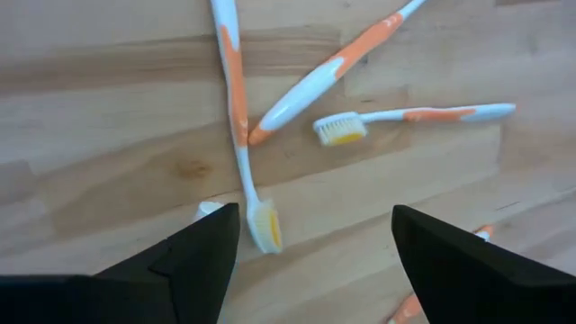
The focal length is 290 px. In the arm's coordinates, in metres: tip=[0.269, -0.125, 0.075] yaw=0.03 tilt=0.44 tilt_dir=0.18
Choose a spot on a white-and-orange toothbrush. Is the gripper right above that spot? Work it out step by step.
White-and-orange toothbrush: pixel (261, 211)
Where the gripper would land: (258, 167)
Offset right in the picture: about -0.003 m
Offset up in the picture: about -0.024 m
Picture right, in the arm's axes = (cos(yaw), sin(yaw)) = (cos(0.03), sin(0.03)) = (1.000, 0.030)
Picture up, in the arm's axes = (-sin(yaw), cos(yaw)) = (-0.030, 1.000)
Move = offset right * picture right + offset up * picture up = -0.003 * (1.000, 0.030) + (-0.024) * (-0.030, 1.000) = (-0.002, -0.024) m
Target = tip + move = (0.269, -0.125) + (-0.002, -0.024) = (0.267, -0.149) m
Distance to move = sqrt((-0.002)^2 + (-0.024)^2) = 0.024 m
Lined up (within 0.02 m)? 0.024 >= 0.02, so no
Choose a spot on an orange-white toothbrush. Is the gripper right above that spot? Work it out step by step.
Orange-white toothbrush: pixel (320, 79)
Where the gripper would land: (258, 167)
Offset right in the picture: about 0.037 m
Offset up in the picture: about 0.048 m
Picture right, in the arm's axes = (cos(yaw), sin(yaw)) = (cos(0.03), sin(0.03)) = (1.000, 0.030)
Picture up, in the arm's axes = (-sin(yaw), cos(yaw)) = (-0.030, 1.000)
Move = offset right * picture right + offset up * picture up = 0.037 * (1.000, 0.030) + 0.048 * (-0.030, 1.000) = (0.036, 0.049) m
Target = tip + move = (0.269, -0.125) + (0.036, 0.049) = (0.305, -0.076) m
Distance to move = sqrt(0.036^2 + 0.049^2) = 0.061 m
Lined up (within 0.02 m)? 0.061 >= 0.02, so no
